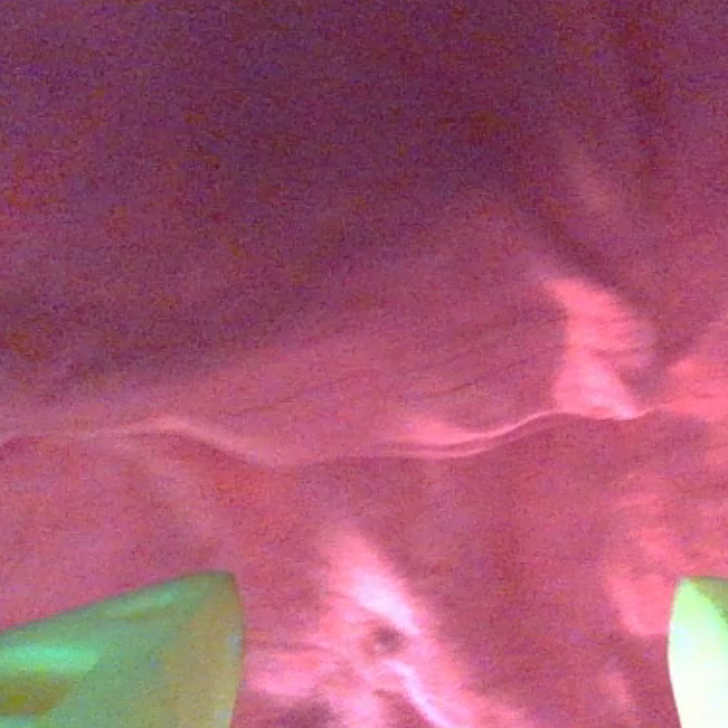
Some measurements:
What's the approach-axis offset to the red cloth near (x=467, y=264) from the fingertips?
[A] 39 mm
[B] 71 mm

B

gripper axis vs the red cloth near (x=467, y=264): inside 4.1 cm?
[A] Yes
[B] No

A

